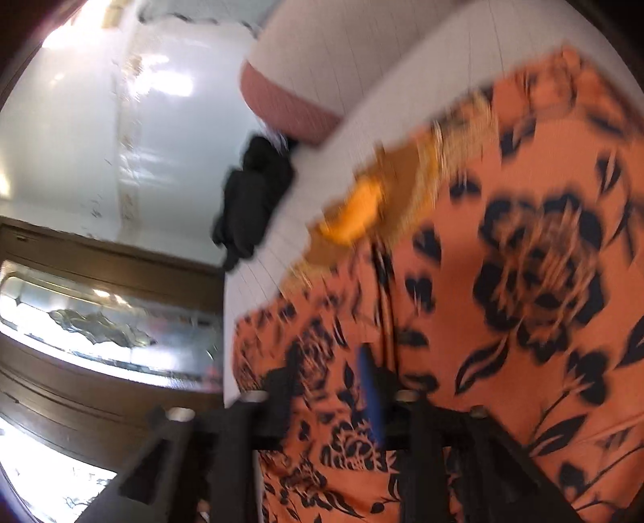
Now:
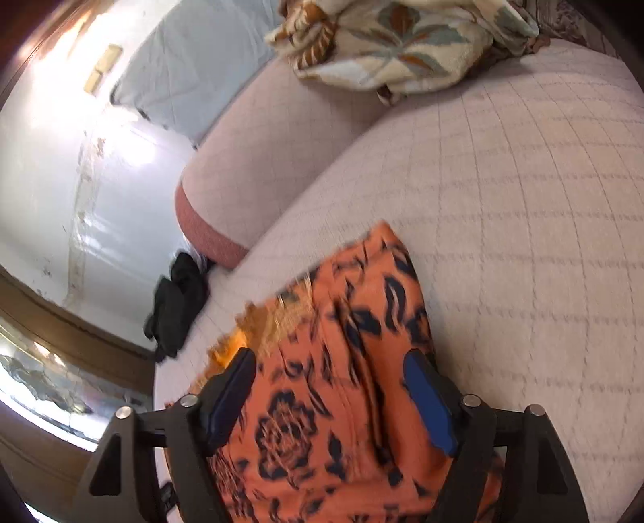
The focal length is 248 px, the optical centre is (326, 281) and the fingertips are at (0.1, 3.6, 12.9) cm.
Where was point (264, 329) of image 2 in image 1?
[418, 166]
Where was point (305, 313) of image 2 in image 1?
[486, 135]
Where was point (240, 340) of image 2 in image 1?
[367, 196]
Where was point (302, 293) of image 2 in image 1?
[473, 113]
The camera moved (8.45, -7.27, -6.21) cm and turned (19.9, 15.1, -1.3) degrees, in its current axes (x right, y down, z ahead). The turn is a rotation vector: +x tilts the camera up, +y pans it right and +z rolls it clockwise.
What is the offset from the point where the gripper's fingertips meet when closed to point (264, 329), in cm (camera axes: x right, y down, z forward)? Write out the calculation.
In image 1: (418, 166)
Lens distortion: too large to triangulate
Depth by eye ≈ 28.3 cm
Right of the camera ≈ -7.4 cm
Down from the camera ≈ 5.7 cm
Offset = (right, down, depth) − fingertips = (-7.4, 5.7, 28.3) − (0.1, 3.6, 12.9) = (-7.5, 2.1, 15.4) cm
Between the fingers? no
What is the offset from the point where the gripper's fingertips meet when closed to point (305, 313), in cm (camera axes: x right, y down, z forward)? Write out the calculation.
In image 1: (486, 135)
Lens distortion: too large to triangulate
Depth by eye ≈ 23.7 cm
Right of the camera = (x − centre x) × depth / focal length = (305 − 326) × 23.7 / 248 = -2.0 cm
Down from the camera = (y − centre y) × depth / focal length = (313 − 281) × 23.7 / 248 = 3.1 cm
Offset = (right, down, depth) − fingertips = (-2.0, 3.1, 23.7) − (0.1, 3.6, 12.9) = (-2.1, -0.5, 10.8) cm
Between the fingers? no
